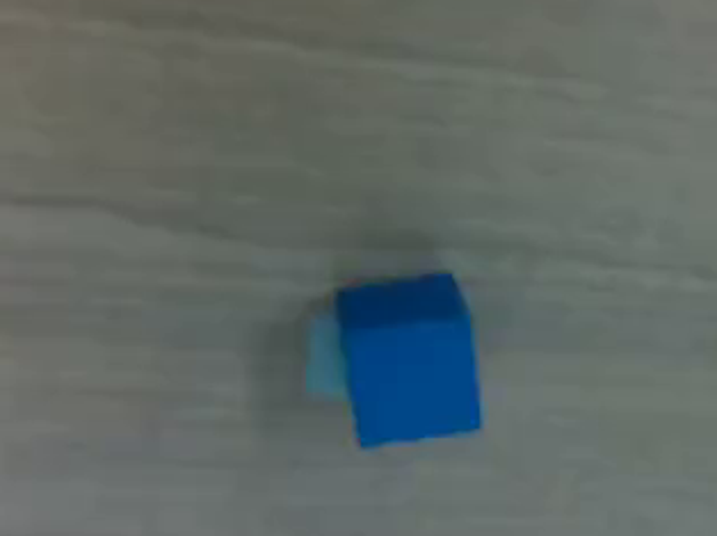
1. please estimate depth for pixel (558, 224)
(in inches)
Roughly 11.5 inches from the viewpoint.
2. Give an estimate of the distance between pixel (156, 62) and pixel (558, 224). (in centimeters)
Around 8.9 centimeters, point to point.
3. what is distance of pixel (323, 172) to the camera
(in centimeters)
Somewhere near 28.3 centimeters.
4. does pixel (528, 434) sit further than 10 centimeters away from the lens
yes
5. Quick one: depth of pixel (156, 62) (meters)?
It's roughly 0.273 meters from the lens.
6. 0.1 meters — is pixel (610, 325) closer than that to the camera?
no
